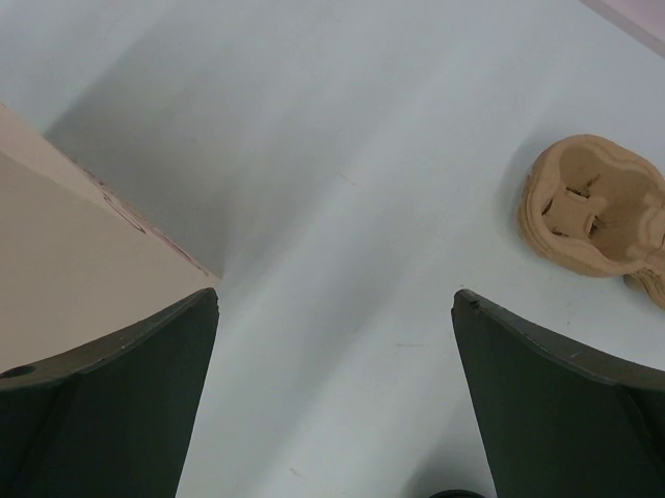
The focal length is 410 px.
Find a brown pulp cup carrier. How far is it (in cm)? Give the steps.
Location: (592, 210)
Edge pixels: (583, 274), (633, 153)
Size in the image = sqrt((633 - 583)**2 + (274 - 153)**2) = 131 px
Physical size ~ 10.7 cm
Depth = focal length * physical size / size in the image = 410 * 10.7 / 131 = 33.5 cm
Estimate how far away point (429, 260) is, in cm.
36.3
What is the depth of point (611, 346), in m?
0.358
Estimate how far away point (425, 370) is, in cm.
34.7
